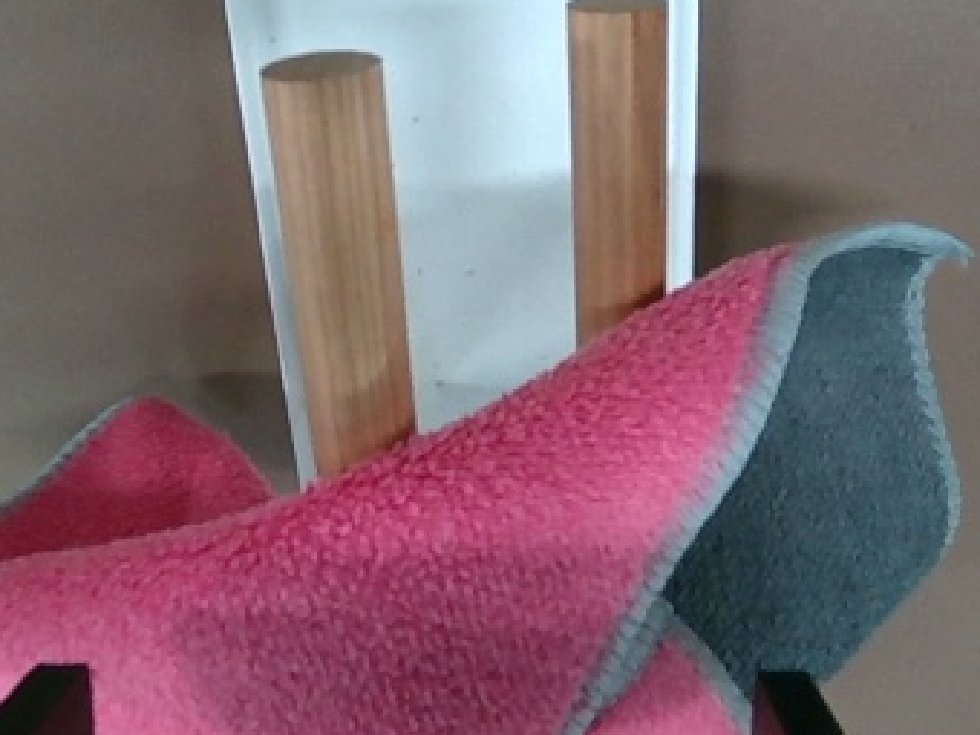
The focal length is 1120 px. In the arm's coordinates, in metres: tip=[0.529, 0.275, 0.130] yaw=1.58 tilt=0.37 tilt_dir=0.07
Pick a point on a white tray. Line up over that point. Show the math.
White tray: pixel (462, 4)
Where the gripper would land: (428, 691)
Gap right in the image ≈ 0.008 m
Gap up in the image ≈ 0.071 m
Image right, in the arm's axes = (cos(yaw), sin(yaw)) = (cos(1.58), sin(1.58)) = (-0.009, 1.000)
Image up, in the arm's axes = (-sin(yaw), cos(yaw)) = (-1.000, -0.009)
Move = gap right × image right + gap up × image up = 0.008 × (-0.009, 1.000) + 0.071 × (-1.000, -0.009) = (-0.071, 0.007) m
New position = tip + move = (0.529, 0.275) + (-0.071, 0.007) = (0.458, 0.282) m
Length of the move = √((-0.071)² + 0.007²) = 0.071 m
Already lined up (within 0.02 m)? 0.071 ≥ 0.02, so no
